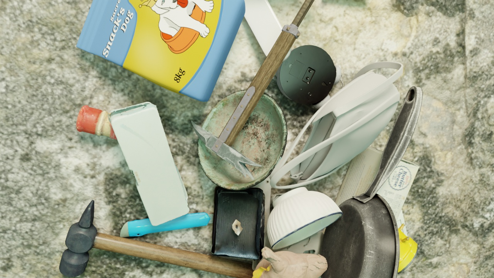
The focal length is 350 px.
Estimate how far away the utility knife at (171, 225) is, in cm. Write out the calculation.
Edges: (120, 230), (212, 217)
Actual size parallel to the image plane: about 15.9 cm
Size in the image = sqrt((212 - 120)^2 + (230 - 217)^2) = 93 px
Depth = focal length * actual size / size in the image = 350 * 15.9 / 93 = 59.8 cm
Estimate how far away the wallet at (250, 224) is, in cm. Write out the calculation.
Edges: (238, 190), (238, 258)
Actual size parallel to the image plane: about 11.3 cm
Size in the image = 258 - 190 = 68 px
Depth = focal length * actual size / size in the image = 350 * 11.3 / 68 = 58.2 cm
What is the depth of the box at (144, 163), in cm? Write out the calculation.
Edges: (129, 106), (169, 221)
Actual size parallel to the image plane: about 18.5 cm
Size in the image = sqrt((169 - 129)^2 + (221 - 106)^2) = 122 px
Depth = focal length * actual size / size in the image = 350 * 18.5 / 122 = 53.1 cm
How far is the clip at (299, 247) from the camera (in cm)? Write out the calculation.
Edges: (266, 230), (323, 230)
Actual size parallel to the image plane: about 9.8 cm
Size in the image = 323 - 266 = 57 px
Depth = focal length * actual size / size in the image = 350 * 9.8 / 57 = 60.2 cm
